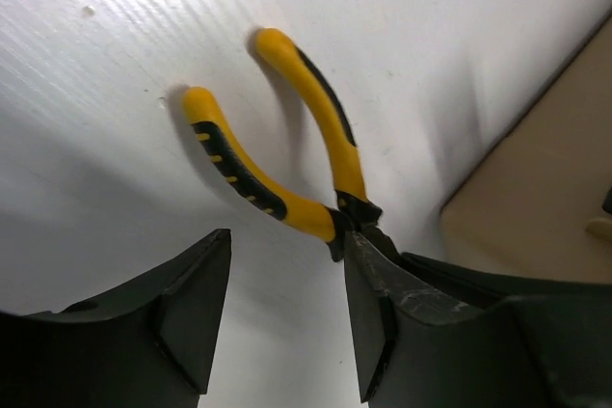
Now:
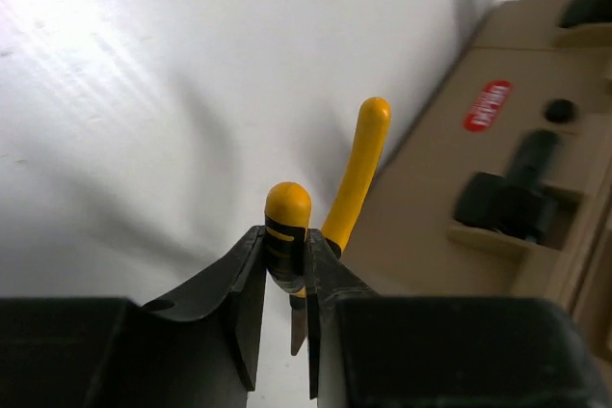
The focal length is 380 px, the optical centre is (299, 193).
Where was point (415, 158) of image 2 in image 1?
[546, 129]
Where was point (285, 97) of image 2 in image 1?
[429, 45]
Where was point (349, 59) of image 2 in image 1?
[502, 2]
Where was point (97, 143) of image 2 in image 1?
[237, 85]
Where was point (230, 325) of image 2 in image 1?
on the gripper
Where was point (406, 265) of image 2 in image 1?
[528, 253]
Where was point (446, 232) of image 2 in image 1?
[585, 223]
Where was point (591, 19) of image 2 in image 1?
out of view
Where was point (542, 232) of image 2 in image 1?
out of view
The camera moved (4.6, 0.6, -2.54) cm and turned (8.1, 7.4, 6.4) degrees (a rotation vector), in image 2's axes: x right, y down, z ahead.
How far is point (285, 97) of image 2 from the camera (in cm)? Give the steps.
In image 1: (429, 45)
Lens distortion: small
With the camera's turn undone = (429, 45) rotated by (-8.1, -7.4, -6.4) degrees = (359, 98)
Disparity in x = 359 − 285 = 74 px
Pixels from centre = 359 − 299 = 60 px
Depth = (focal length × move right − pixels from centre × move ahead) / disparity = (380 × 4.6 − 60 × (-2.54)) / 74 = (1748 − (-152.4)) / 74 = 1900.4 / 74 = 25.7 cm
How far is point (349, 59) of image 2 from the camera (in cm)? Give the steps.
In image 1: (502, 2)
Lens distortion: small
With the camera's turn undone = (502, 2) rotated by (-8.1, -7.4, -6.4) degrees = (416, 57)
Disparity in x = 416 − 349 = 67 px
Pixels from centre = 416 − 299 = 117 px
Depth = (focal length × move right − pixels from centre × move ahead) / disparity = (380 × 4.6 − 117 × (-2.54)) / 67 = (1748 − (-297.18)) / 67 = 2045.18 / 67 = 30.5 cm
